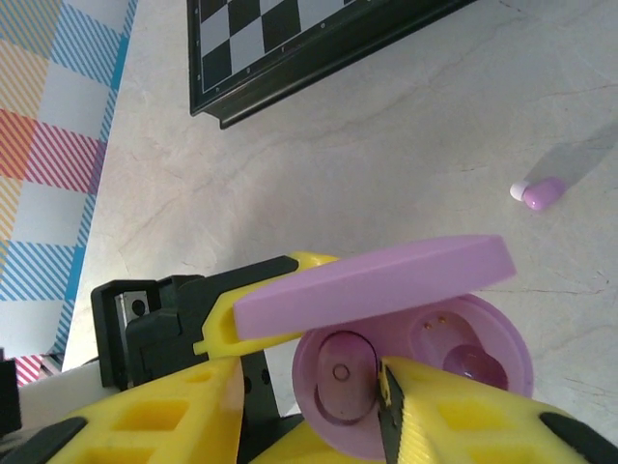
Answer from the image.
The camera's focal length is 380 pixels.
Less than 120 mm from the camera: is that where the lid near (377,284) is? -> Yes.
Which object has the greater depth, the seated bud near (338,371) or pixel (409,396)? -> The seated bud near (338,371).
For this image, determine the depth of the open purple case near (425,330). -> Somewhere near 95 mm.
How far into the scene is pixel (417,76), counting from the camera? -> About 286 mm.
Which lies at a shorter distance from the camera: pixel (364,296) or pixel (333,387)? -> Going with pixel (364,296).
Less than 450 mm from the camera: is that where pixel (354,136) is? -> Yes.
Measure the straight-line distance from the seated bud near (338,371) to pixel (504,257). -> It comes to 49 mm.
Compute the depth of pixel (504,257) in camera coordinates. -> It's roughly 67 mm from the lens.
